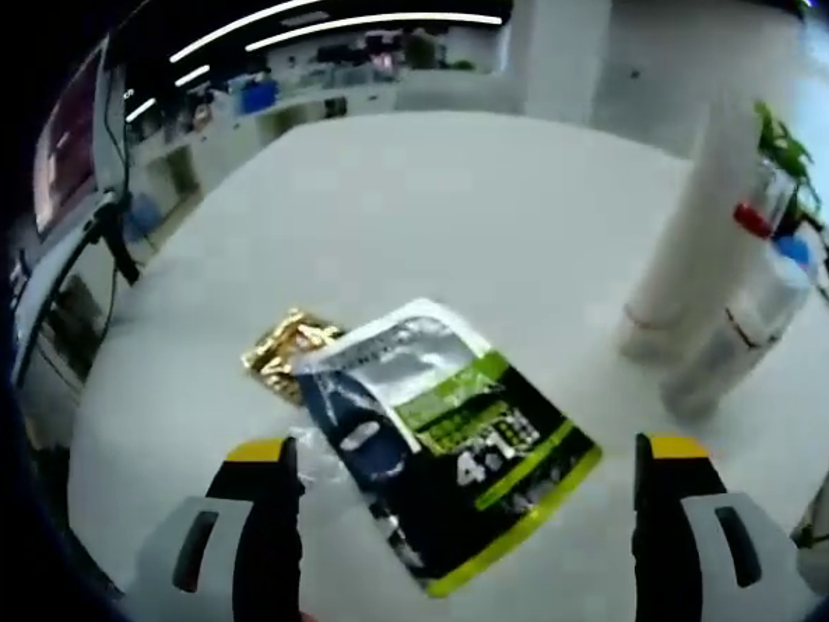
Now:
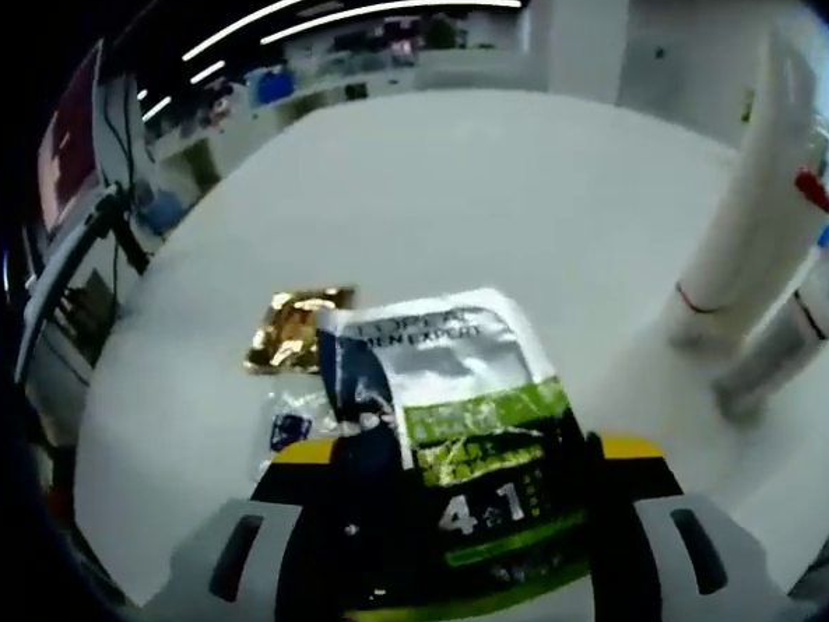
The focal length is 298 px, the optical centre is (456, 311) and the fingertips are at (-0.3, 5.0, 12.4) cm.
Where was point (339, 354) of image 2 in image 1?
[320, 385]
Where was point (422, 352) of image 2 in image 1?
[388, 363]
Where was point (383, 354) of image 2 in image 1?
[358, 373]
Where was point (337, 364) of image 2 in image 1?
[322, 393]
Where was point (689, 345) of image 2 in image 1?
[638, 354]
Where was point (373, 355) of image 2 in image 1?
[350, 377]
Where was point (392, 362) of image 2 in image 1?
[367, 378]
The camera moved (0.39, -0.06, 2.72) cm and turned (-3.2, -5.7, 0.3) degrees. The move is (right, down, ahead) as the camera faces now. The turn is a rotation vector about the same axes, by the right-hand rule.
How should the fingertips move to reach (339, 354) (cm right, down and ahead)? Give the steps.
Same point in image 1: (320, 385)
Lens distortion: too large to triangulate
Depth by eye ≈ 14.3 cm
Right of the camera ≈ -6.0 cm
Down from the camera ≈ 2.2 cm
From the fingertips = (right, down, depth) − fingertips = (-6.0, 2.2, 14.3) − (-0.3, 5.0, 12.4) = (-5.7, -2.8, 1.9) cm
Would the fingertips close on that exact spot? no
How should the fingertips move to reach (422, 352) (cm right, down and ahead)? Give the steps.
Same point in image 1: (388, 363)
Lens distortion: too large to triangulate
Depth by eye ≈ 13.9 cm
Right of the camera = (x − centre x) × depth ÷ focal length = (422 − 456) × 13.9 ÷ 298 = -1.6 cm
Down from the camera = (y − centre y) × depth ÷ focal length = (352 − 311) × 13.9 ÷ 298 = 1.9 cm
From the fingertips = (right, down, depth) − fingertips = (-1.6, 1.9, 13.9) − (-0.3, 5.0, 12.4) = (-1.3, -3.1, 1.5) cm
Would the fingertips close on that exact spot? no
